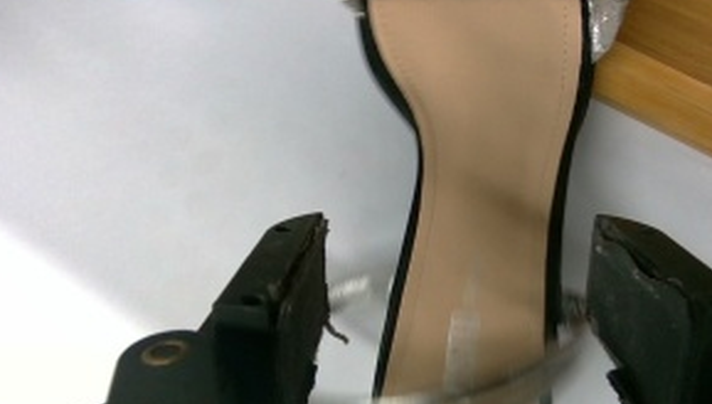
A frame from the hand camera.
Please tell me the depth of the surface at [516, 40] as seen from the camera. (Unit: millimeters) 166 mm
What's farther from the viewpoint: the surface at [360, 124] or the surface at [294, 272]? The surface at [360, 124]
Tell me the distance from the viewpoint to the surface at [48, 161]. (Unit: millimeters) 264 mm
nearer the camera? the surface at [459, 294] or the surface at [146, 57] The surface at [459, 294]
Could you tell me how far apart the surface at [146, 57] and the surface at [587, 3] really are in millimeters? 191 mm
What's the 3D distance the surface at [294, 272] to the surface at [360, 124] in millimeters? 150 mm
